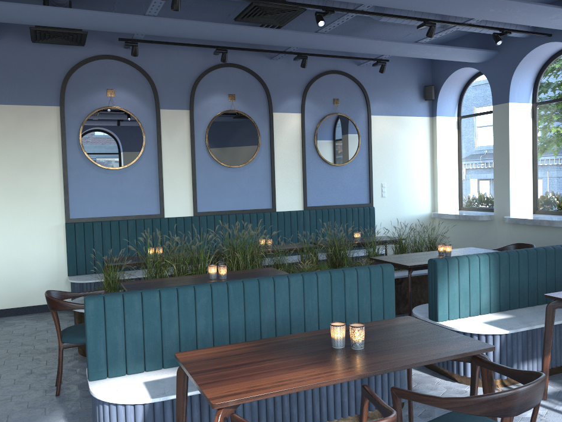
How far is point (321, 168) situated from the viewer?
850cm

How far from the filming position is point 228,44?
781 cm

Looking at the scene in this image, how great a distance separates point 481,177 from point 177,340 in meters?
7.13

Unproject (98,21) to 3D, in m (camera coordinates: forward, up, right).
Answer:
(5.76, 2.06, -1.99)

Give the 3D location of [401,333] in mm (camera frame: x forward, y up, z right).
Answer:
(2872, -666, 657)

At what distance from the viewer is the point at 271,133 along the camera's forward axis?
26.6 feet

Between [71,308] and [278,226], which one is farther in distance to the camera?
[278,226]

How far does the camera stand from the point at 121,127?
7.24 metres

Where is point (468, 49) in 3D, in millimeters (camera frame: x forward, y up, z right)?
(7656, 2361, 2744)

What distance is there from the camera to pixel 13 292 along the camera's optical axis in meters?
6.81

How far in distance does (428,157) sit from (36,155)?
6305mm

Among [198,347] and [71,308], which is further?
[71,308]

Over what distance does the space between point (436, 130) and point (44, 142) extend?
631cm

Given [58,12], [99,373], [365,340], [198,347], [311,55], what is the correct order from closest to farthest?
1. [365,340]
2. [99,373]
3. [198,347]
4. [58,12]
5. [311,55]

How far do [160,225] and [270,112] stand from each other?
2385 millimetres

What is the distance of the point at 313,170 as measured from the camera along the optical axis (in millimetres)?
8443

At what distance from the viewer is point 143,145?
24.1 ft

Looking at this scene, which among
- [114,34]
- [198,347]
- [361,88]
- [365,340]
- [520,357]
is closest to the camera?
[365,340]

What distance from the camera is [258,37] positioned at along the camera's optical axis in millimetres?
6527

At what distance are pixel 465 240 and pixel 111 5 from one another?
6.40m

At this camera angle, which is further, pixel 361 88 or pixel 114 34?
pixel 361 88

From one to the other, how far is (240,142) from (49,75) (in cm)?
271

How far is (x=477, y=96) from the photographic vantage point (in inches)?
355
